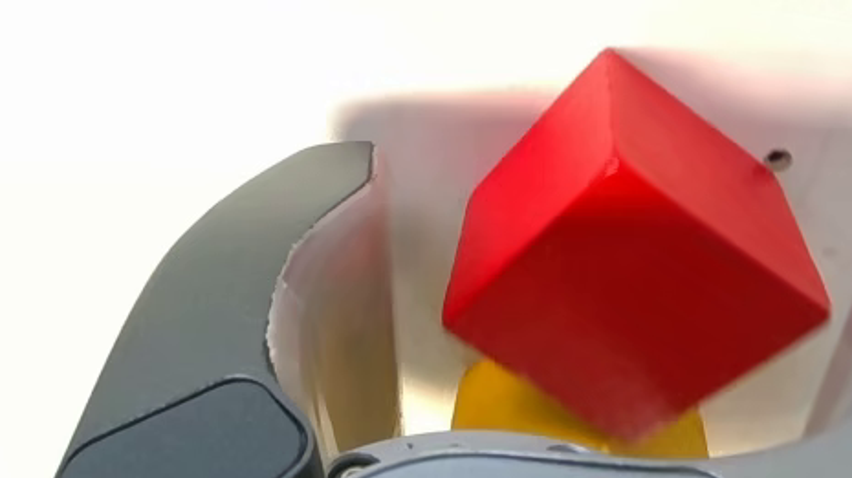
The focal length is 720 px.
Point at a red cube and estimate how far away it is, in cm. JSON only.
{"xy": [633, 244], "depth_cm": 9.7}
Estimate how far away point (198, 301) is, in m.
0.085
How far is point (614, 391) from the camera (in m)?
0.114
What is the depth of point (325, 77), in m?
0.135
